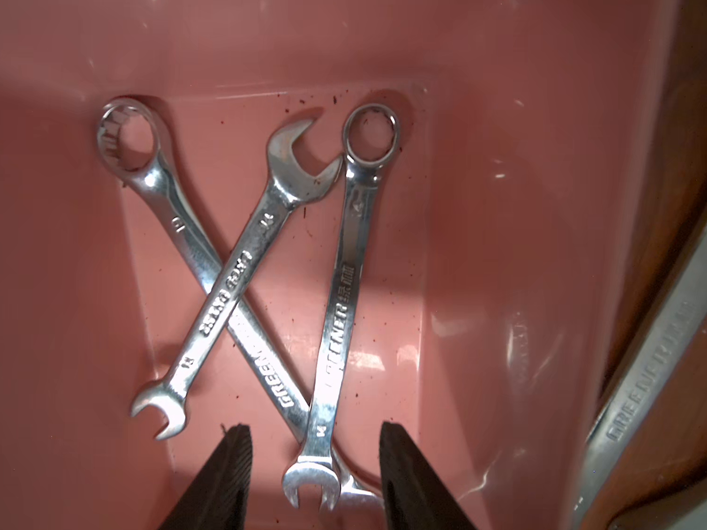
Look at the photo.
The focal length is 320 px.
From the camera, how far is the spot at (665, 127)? Somewhere near 0.128 m.
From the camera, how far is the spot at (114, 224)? Somewhere near 0.125 m.
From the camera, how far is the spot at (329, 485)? Somewhere near 0.160 m.
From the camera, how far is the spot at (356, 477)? Somewhere near 0.163 m.
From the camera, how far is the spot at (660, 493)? Somewhere near 0.170 m.
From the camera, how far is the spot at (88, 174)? Somewhere near 0.114 m.
